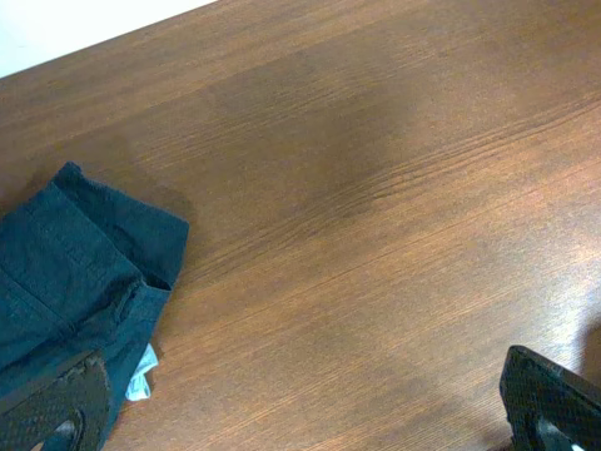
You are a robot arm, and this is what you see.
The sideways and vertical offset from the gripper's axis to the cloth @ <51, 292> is 28 cm left and 19 cm down.
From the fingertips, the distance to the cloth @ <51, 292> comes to 44 cm.
